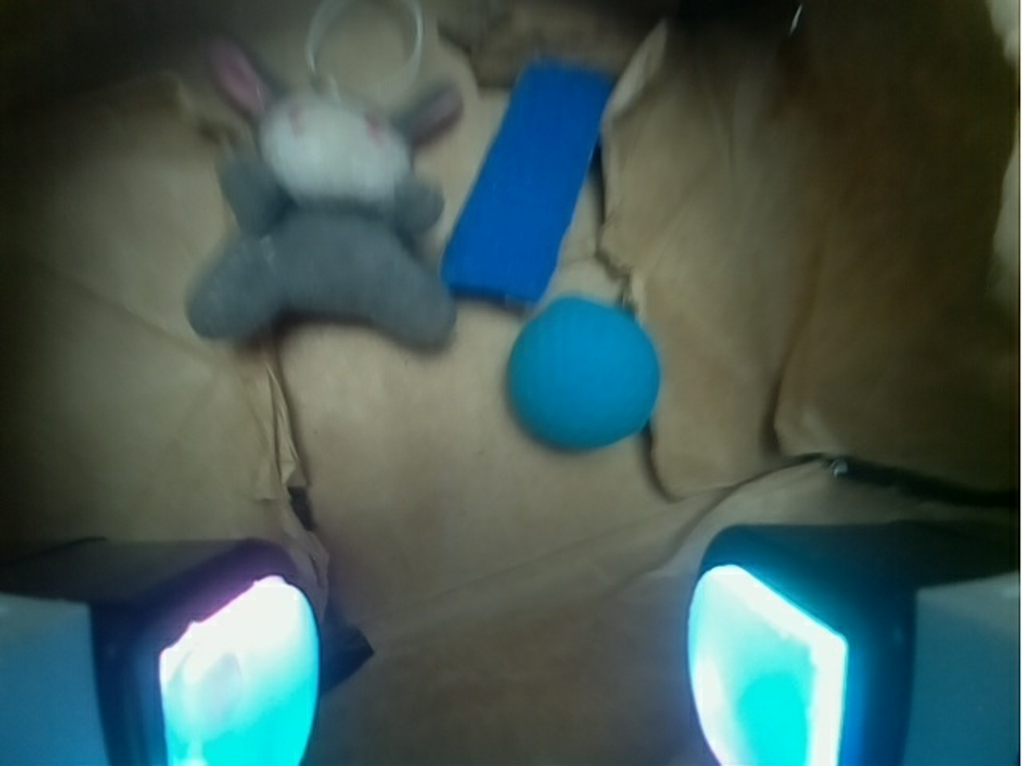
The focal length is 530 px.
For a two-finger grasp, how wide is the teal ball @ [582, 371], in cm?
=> Roughly 3.9 cm.
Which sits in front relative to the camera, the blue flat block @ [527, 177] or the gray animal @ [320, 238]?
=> The gray animal.
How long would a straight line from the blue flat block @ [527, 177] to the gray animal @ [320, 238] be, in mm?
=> Roughly 57 mm.
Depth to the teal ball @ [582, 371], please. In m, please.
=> Roughly 0.131 m.
